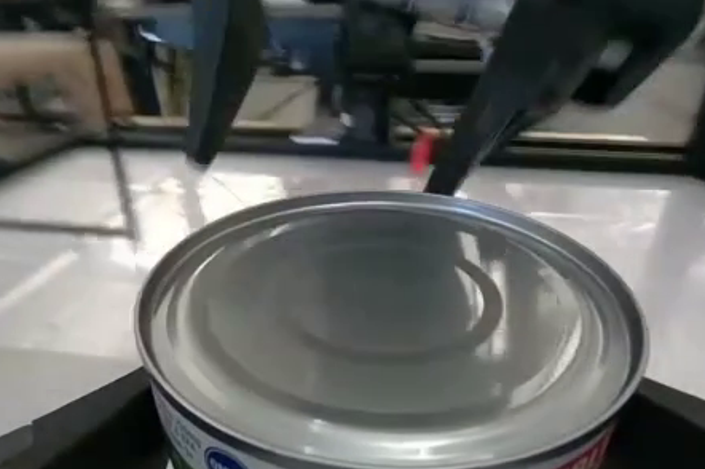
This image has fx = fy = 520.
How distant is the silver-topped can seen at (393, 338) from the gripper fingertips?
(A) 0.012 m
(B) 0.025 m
(B)
